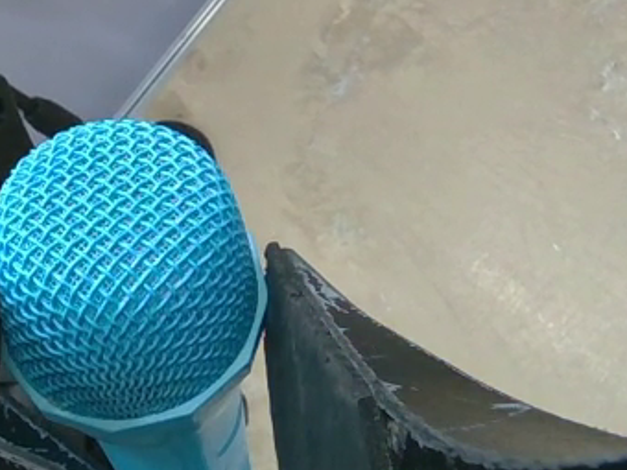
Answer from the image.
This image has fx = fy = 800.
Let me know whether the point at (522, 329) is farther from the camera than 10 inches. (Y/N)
Y
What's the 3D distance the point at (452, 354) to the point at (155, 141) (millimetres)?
Around 397 millimetres
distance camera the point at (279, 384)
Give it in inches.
Around 5.1 inches
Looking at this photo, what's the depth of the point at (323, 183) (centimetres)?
Around 58.4 centimetres
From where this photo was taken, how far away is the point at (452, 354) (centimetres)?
Around 50.4 centimetres
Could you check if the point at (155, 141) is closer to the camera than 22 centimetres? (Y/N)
Y
